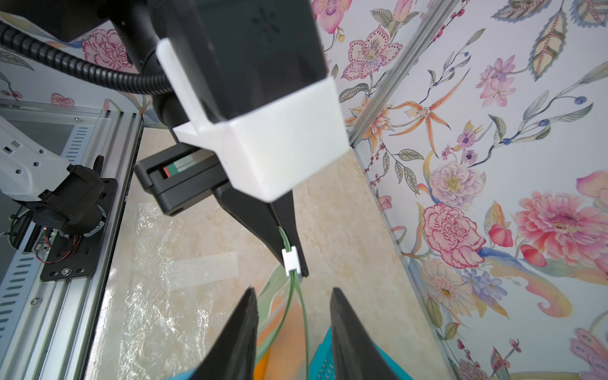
Operator: depth from camera for the spot at pixel [242, 53]
A rough figure will do.
Robot: approx. 0.05 m
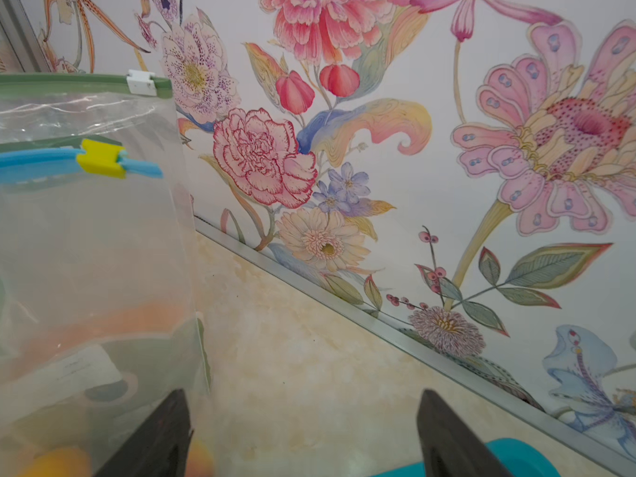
Operator: depth from camera for the spot at pixel [157, 112]
A rough figure will do.
Robot: approx. 0.18 m
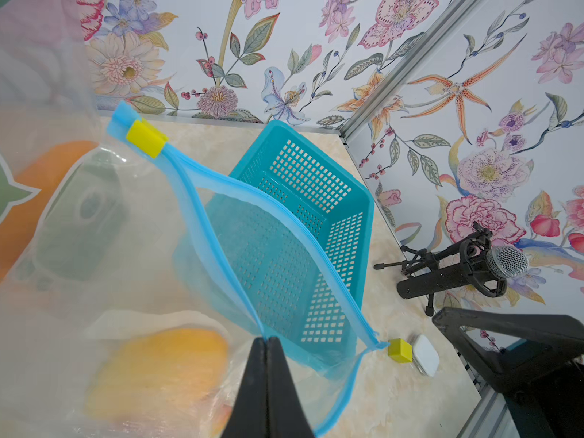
Operator: depth from camera for the spot at pixel [9, 114]
A rough figure will do.
Robot: approx. 0.15 m
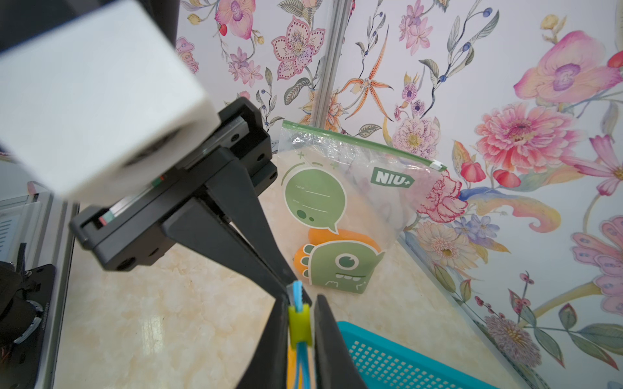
Operator: depth from camera for the spot at pixel [381, 43]
A rough figure will do.
Robot: approx. 0.53 m
